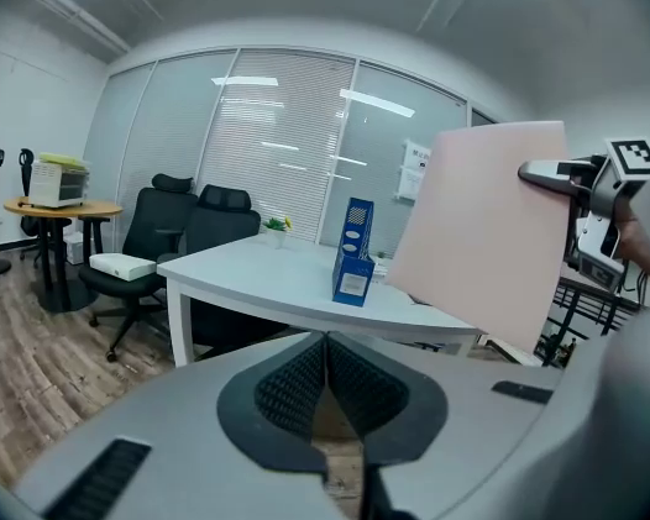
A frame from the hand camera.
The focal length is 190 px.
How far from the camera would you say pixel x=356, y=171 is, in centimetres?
126.2 centimetres

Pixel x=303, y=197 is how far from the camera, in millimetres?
1299 millimetres

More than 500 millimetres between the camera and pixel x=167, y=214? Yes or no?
yes

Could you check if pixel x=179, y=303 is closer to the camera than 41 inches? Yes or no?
yes

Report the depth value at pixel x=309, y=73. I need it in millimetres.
1052 millimetres

